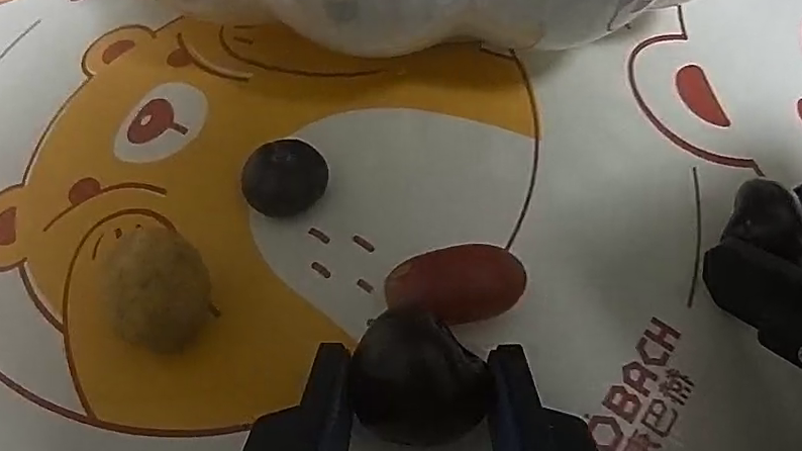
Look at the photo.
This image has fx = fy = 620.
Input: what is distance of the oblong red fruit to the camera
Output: 132 mm
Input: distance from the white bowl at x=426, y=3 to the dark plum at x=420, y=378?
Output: 78 mm
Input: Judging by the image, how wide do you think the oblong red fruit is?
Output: 17 mm
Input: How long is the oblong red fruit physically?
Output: 31 mm
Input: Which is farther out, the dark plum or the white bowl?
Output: the white bowl
